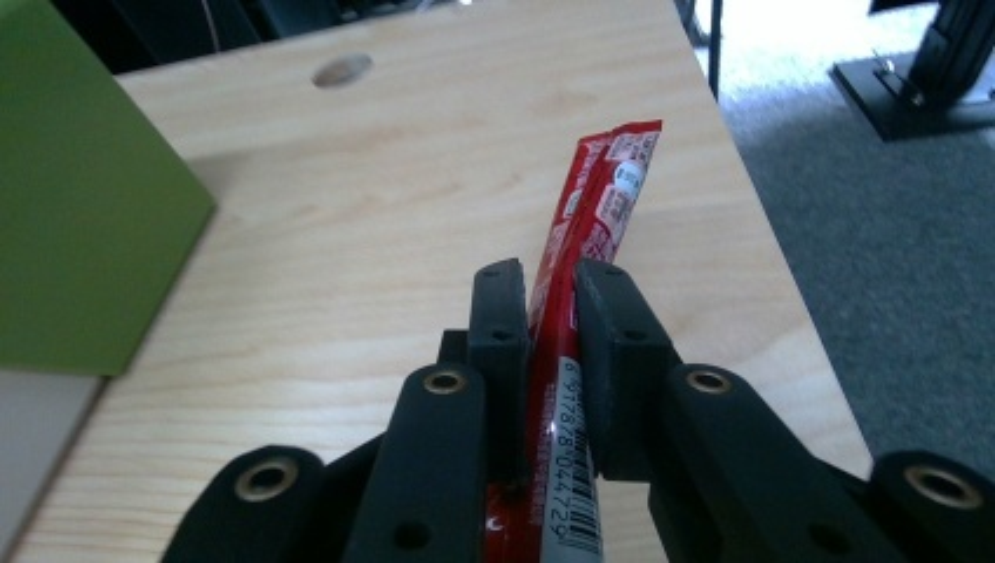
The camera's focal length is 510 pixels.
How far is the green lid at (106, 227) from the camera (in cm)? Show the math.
True size ≈ 14.5 cm
Opposite edges: (106, 71), (106, 376)
Apparent size = 376 - 71 = 305 px
Distance from the camera = focal length × true size / apparent size = 510 × 14.5 / 305 = 24.2 cm
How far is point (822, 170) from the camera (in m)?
1.02
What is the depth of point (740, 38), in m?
1.39
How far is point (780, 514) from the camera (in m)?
0.05
